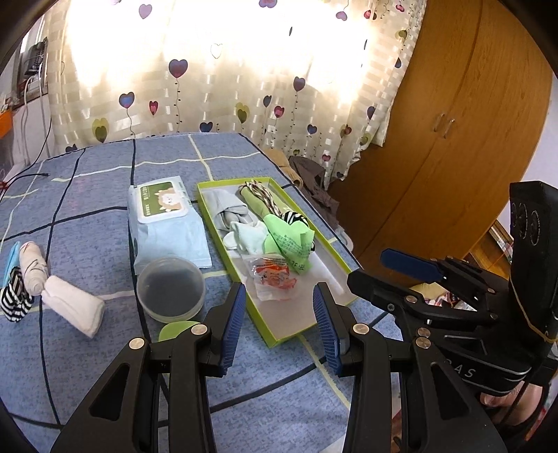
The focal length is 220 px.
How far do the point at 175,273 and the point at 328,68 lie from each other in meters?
0.898

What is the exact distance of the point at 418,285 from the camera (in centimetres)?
82.0

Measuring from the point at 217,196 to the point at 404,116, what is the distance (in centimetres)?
93.3

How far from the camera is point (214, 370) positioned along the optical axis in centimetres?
6.5

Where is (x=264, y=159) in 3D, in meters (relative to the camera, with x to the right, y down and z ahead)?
(-0.034, -0.189, 0.522)

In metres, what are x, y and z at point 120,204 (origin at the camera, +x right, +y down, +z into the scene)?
(-0.274, -0.052, 0.298)

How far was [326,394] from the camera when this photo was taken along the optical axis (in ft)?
0.634

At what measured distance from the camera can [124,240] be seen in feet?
0.841

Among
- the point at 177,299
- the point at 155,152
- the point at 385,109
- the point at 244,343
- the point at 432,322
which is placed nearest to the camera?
the point at 432,322

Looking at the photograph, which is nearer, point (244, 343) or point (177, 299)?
point (177, 299)

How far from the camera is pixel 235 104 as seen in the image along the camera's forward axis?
635mm

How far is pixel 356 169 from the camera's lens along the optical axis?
1.029 metres

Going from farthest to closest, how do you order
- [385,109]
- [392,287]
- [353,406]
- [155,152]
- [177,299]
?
[385,109]
[155,152]
[177,299]
[392,287]
[353,406]

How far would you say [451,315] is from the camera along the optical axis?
0.082m

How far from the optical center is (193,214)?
24.6cm

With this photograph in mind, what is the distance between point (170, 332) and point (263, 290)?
0.125 metres

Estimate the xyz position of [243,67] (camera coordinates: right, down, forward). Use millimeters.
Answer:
(-108, -538, 531)

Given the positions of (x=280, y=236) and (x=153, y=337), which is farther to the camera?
(x=280, y=236)

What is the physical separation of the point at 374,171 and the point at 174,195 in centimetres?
96.8

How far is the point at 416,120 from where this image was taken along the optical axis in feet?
2.306

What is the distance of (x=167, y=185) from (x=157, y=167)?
18.5 cm

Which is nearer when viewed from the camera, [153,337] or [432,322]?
[432,322]

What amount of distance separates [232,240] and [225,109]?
1.844 ft
